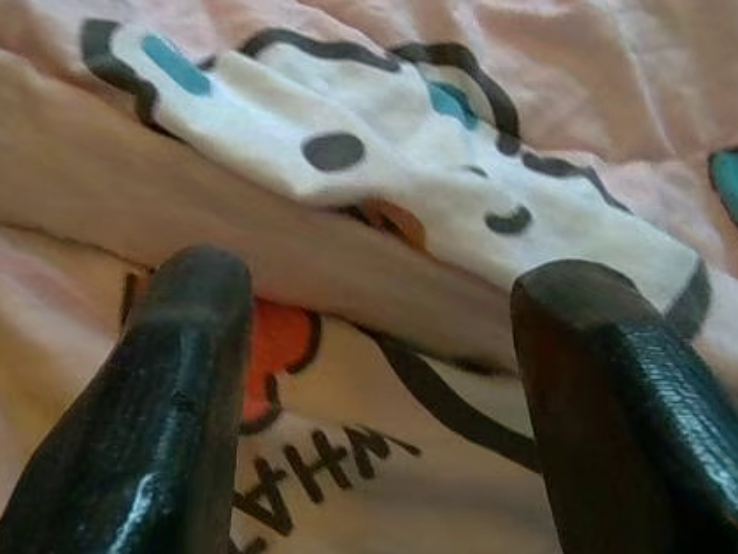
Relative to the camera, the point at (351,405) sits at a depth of 21.9 centimeters.
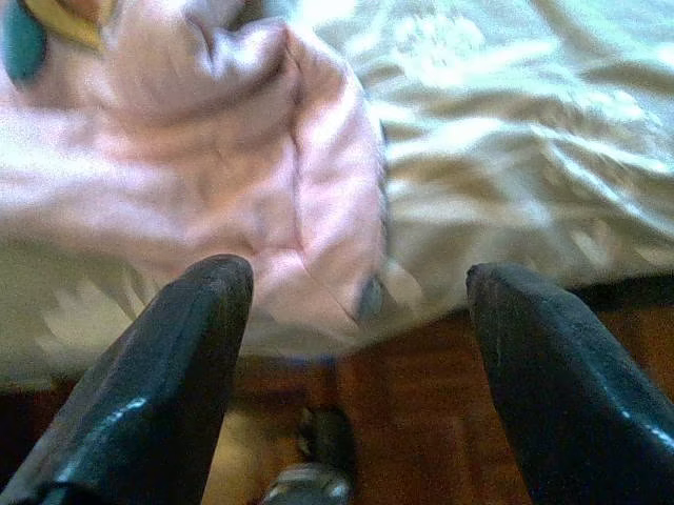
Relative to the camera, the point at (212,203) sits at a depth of 20.7 centimeters.
